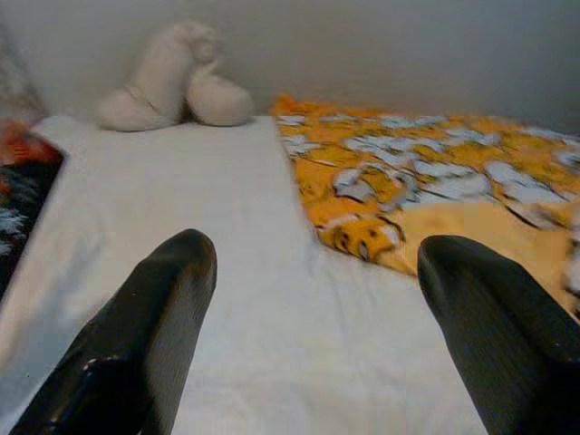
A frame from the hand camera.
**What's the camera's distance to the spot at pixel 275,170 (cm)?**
73.7 cm

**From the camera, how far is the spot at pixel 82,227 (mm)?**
516 mm

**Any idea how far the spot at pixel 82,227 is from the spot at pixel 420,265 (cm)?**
52.6 cm

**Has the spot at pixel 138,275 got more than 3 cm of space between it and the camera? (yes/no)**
yes

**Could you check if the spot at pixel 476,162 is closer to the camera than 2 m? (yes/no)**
yes

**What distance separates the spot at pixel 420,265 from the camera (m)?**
0.103 m

